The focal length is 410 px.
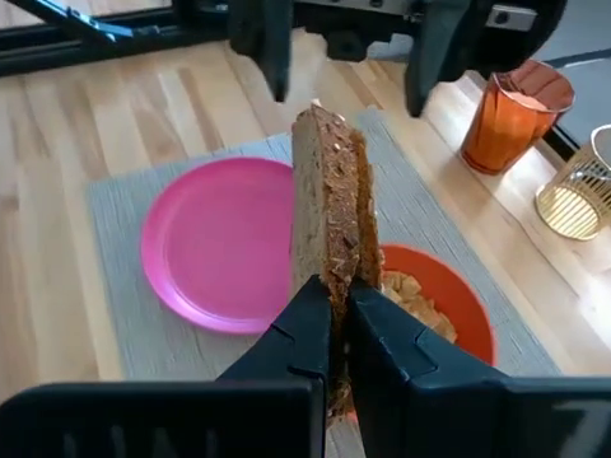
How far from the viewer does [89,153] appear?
45.9cm

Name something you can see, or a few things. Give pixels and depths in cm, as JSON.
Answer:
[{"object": "brown toast slice", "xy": [330, 216], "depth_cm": 10.8}]

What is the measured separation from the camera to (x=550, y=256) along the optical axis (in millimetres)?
451

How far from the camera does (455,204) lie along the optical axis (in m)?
0.478

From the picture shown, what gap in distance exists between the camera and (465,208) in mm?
476

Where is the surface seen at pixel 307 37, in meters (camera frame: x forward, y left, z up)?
(0.621, -0.003, 0.287)

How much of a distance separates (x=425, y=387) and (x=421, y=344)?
0.013 m

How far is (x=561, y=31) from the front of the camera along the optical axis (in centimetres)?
251.0

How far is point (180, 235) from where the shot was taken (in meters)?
0.411

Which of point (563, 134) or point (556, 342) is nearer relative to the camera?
point (556, 342)

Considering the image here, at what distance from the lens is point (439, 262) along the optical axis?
35.1 cm

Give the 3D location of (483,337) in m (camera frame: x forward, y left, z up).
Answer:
(0.324, -0.140, -0.085)

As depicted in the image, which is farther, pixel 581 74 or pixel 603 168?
pixel 581 74

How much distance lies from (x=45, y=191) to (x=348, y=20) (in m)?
0.372

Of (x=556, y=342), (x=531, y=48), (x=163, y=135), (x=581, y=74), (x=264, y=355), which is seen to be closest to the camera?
(x=264, y=355)

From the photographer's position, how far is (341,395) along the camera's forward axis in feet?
0.312

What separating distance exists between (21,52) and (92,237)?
0.294 meters

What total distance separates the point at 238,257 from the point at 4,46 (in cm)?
42.2
